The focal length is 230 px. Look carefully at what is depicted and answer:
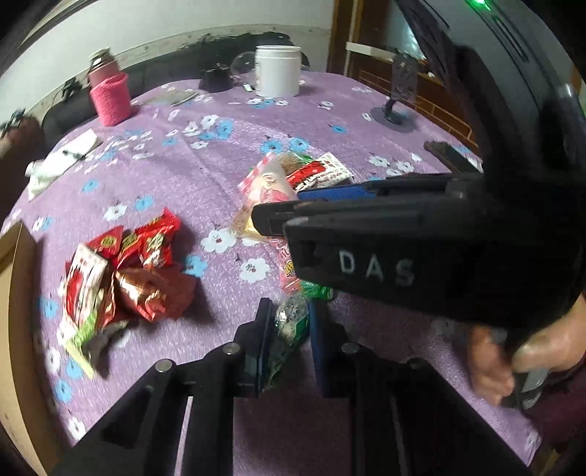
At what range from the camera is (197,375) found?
63 mm

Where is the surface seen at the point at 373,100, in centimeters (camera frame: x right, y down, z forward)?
(18.0, -31.7, 39.1)

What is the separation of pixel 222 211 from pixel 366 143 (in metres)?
0.209

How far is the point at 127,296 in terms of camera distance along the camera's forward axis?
0.293 feet

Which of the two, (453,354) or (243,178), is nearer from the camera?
(453,354)

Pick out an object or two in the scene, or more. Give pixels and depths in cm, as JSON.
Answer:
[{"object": "small green-wrapped snack", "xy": [289, 326], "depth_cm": 11.5}]

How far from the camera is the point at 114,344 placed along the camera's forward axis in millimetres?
102

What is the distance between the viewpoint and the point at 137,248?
0.408 ft

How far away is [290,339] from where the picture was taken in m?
0.112

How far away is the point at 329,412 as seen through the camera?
94 millimetres

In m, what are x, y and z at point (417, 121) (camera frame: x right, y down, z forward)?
(0.249, -0.247, 0.342)

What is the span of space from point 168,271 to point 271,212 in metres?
0.070

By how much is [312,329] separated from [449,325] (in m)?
0.105

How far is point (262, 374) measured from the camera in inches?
2.78

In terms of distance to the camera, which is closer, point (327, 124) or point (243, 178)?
point (243, 178)

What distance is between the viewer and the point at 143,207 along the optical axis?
0.172 m

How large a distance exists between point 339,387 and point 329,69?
1792mm

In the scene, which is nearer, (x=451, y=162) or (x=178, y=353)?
(x=178, y=353)
